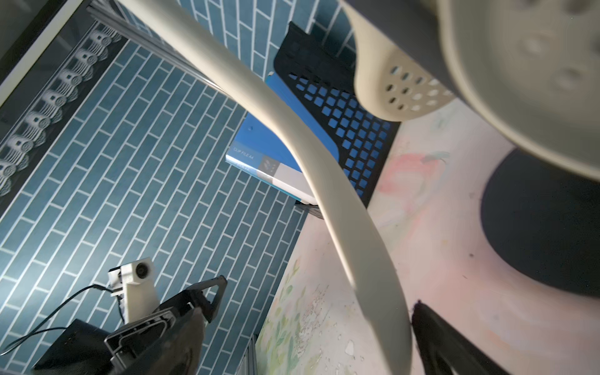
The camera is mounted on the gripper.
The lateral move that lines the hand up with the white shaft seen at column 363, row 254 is 0.9 inches right.
